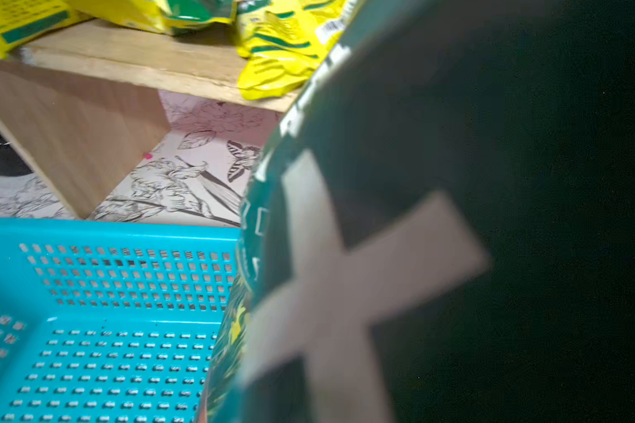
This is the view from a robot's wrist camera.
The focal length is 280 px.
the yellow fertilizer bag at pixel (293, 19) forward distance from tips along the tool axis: 15.9 centimeters
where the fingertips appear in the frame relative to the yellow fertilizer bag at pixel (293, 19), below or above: below
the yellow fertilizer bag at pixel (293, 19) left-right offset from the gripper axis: left: 2.3 centimeters
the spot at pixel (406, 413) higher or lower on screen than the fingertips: lower
